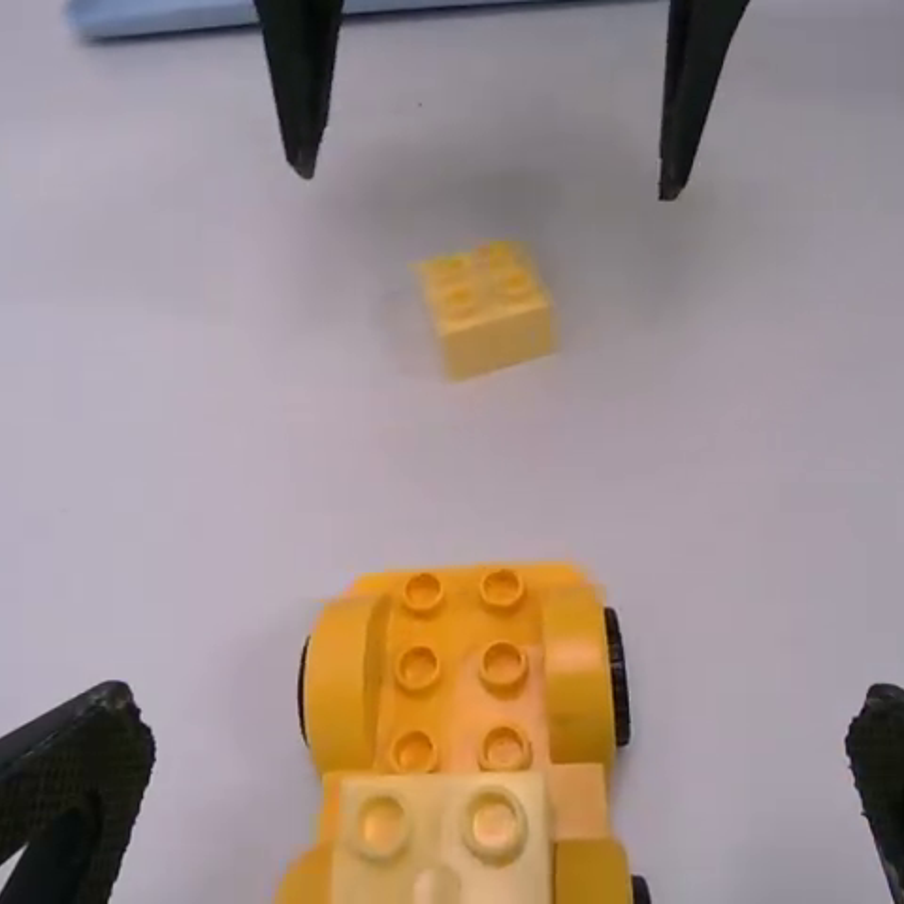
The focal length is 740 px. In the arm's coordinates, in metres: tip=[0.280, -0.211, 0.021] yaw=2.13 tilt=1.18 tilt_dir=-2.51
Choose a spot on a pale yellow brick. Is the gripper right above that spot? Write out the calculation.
Pale yellow brick: at (441, 837)
Going straight down, the gripper lands at: (518, 779)
Offset right in the image ≈ -0.012 m
Offset up in the image ≈ -0.008 m
Image right, in the arm's axes = (cos(yaw), sin(yaw)) = (cos(2.13), sin(2.13)) = (-0.531, 0.848)
Image up, in the arm's axes = (-sin(yaw), cos(yaw)) = (-0.848, -0.531)
Move = offset right × image right + offset up × image up = -0.012 × (-0.531, 0.848) + (-0.008) × (-0.848, -0.531) = (0.013, -0.006) m
Goal = tip + move = (0.280, -0.211) + (0.013, -0.006) = (0.293, -0.217) m
Length of the move = √(0.013² + (-0.006)²) = 0.014 m
Lined up (within 0.02 m)? 0.014 < 0.02, so yes
